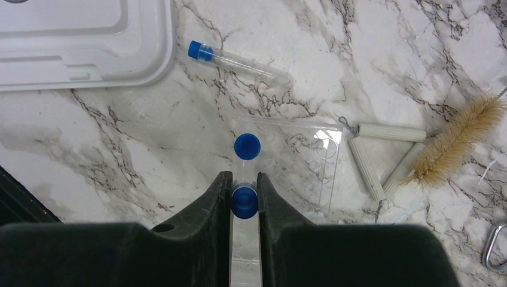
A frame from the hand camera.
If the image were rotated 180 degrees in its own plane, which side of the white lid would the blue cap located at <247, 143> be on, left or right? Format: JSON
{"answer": "left"}
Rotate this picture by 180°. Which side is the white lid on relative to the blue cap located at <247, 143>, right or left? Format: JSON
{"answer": "right"}
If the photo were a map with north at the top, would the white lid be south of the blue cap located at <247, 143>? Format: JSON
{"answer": "no"}
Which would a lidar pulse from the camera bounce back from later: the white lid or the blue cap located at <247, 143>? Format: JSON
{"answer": "the white lid"}
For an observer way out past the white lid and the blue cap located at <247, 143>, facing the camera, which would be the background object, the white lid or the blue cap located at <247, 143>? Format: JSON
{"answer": "the blue cap"}
